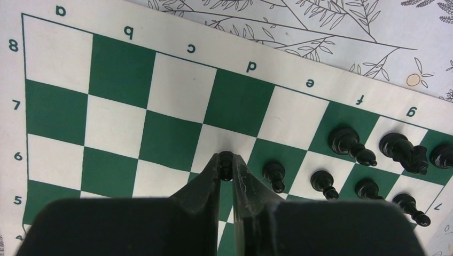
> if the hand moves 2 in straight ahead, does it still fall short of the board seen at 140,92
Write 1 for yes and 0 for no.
0
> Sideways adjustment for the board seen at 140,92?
Left 2.1 in
